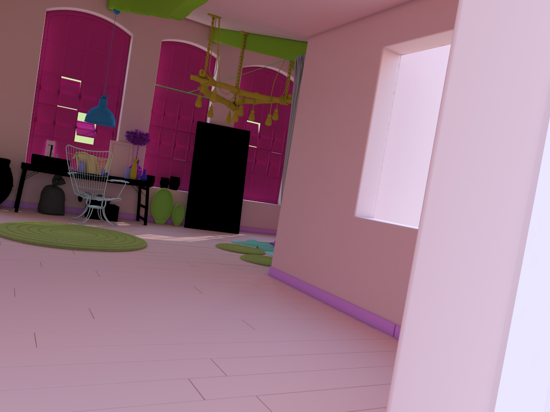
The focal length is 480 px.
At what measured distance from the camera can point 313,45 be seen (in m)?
5.62

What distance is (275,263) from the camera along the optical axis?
581 centimetres

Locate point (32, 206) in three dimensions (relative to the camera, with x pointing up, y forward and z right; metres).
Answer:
(0.08, 8.54, -4.35)

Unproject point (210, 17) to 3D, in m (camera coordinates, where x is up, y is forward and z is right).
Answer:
(2.97, 7.31, -0.99)

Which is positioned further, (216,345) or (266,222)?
(266,222)

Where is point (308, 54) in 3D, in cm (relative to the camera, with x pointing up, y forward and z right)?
(189, 571, 40)

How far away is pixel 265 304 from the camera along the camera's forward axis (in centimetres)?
439

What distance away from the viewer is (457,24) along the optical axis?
3.20ft

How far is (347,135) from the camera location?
486 cm

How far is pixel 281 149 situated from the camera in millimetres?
11140

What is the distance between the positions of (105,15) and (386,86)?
6.37 m

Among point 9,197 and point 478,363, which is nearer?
point 478,363

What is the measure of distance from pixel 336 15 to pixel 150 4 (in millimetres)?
2340

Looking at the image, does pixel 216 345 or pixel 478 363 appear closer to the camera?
pixel 478 363

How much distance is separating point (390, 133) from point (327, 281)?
5.36 feet

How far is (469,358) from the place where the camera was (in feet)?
2.83

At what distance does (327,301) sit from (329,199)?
1060mm

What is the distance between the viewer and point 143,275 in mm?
4760

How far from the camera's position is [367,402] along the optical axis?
2.60 metres

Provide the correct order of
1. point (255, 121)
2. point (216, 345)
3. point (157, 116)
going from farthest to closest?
1. point (255, 121)
2. point (157, 116)
3. point (216, 345)

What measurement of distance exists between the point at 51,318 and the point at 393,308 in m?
2.63

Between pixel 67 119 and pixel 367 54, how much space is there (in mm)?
6306

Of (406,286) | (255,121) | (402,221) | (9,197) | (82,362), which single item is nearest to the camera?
(82,362)
